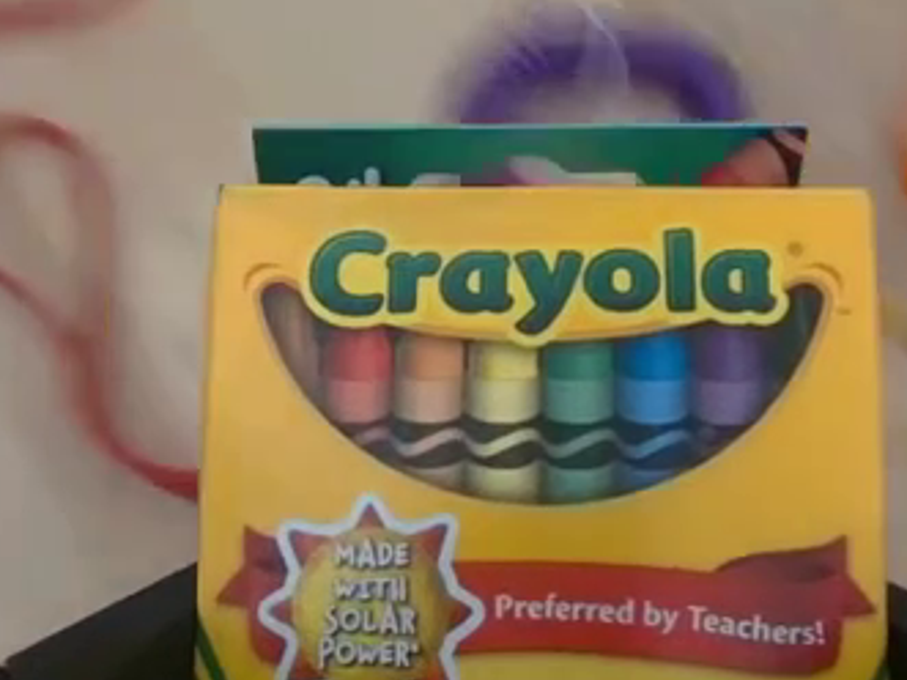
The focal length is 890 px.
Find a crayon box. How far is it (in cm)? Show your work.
Position in the image: (543, 547)
Edge pixels: (201, 527), (883, 527)
Apparent size = 883 − 201 = 682 px
Actual size ≈ 6.6 cm
Distance = focal length × actual size / apparent size = 890 × 6.6 / 682 = 8.6 cm
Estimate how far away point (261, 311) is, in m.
0.090
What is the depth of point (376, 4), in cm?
16.7
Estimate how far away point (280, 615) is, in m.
0.085
